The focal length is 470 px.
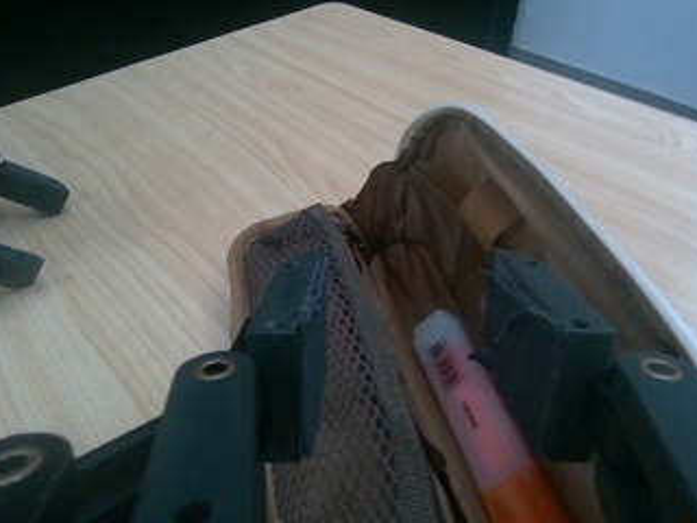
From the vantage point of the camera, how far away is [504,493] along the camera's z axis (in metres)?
0.167

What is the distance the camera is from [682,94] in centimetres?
147.6

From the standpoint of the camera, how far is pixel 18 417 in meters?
0.222

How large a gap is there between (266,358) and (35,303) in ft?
0.834

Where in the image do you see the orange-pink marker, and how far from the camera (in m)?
[473,419], 0.189 m

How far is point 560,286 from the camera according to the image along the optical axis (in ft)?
0.277

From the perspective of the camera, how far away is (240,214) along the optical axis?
1.042ft

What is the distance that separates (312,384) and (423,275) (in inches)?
6.84

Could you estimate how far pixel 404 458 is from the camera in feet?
0.446

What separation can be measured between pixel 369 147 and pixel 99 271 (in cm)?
20.8

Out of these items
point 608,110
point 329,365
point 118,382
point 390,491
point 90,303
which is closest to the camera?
point 390,491

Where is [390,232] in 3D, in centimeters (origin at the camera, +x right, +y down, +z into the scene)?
(2.4, -1.6, 26.5)

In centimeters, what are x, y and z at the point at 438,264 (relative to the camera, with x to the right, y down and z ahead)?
(4.7, 0.2, 24.2)

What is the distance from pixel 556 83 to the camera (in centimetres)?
43.5

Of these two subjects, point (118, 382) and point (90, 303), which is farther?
point (90, 303)

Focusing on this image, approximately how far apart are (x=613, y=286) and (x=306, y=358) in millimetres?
75

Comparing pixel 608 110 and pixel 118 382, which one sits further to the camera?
pixel 608 110

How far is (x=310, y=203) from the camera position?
0.323 metres
